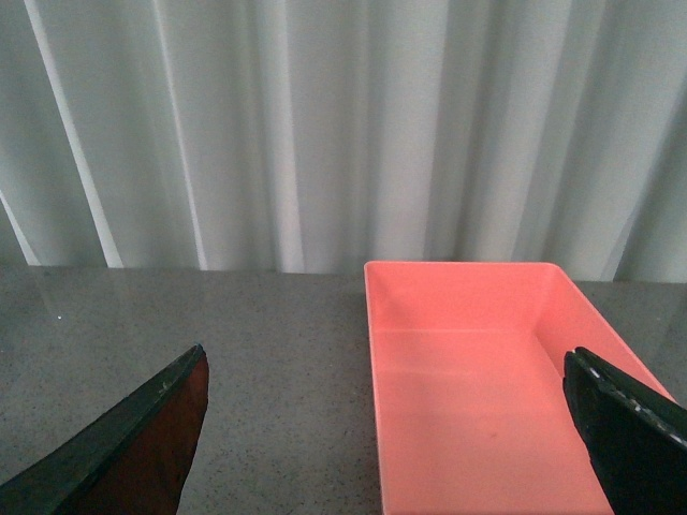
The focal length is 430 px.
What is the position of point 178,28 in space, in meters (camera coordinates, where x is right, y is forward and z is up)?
(-0.211, 0.543, 0.301)

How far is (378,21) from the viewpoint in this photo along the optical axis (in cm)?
54.7

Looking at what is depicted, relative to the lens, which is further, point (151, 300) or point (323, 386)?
point (151, 300)

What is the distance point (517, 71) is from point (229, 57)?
0.390m

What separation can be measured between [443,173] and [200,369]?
607 mm

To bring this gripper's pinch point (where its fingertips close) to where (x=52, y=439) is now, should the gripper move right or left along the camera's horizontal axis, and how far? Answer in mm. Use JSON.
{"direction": "left", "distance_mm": 307}

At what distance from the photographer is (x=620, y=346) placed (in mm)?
408

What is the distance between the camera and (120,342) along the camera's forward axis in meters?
0.564

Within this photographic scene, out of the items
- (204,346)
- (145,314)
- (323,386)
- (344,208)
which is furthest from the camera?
(344,208)

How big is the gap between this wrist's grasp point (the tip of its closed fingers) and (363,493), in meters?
0.339

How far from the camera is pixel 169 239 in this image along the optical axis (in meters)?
0.751

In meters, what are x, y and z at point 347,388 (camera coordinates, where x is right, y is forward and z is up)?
(0.005, 0.494, -0.146)

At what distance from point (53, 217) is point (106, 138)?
19.6cm

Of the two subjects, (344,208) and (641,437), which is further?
(344,208)

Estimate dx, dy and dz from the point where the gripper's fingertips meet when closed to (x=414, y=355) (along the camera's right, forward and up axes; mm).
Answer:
(83, 440, -95)

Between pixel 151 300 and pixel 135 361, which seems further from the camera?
pixel 151 300

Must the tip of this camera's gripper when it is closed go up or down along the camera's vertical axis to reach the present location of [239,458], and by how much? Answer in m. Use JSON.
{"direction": "down", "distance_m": 0.169}

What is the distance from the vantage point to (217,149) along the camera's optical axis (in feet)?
2.096

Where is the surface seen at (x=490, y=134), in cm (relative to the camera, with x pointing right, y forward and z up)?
(21.4, 62.2, 18.8)

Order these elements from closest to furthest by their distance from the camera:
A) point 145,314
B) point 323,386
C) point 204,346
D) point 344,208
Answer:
point 323,386 → point 204,346 → point 145,314 → point 344,208

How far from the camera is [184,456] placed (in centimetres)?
8.8

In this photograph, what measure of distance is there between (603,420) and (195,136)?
0.631 metres

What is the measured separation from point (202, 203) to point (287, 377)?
0.321 meters

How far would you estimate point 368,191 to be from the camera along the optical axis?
68.2 centimetres

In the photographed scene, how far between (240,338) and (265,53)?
0.383 m

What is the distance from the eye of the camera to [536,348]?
1.807ft

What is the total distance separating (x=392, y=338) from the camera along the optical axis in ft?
1.861
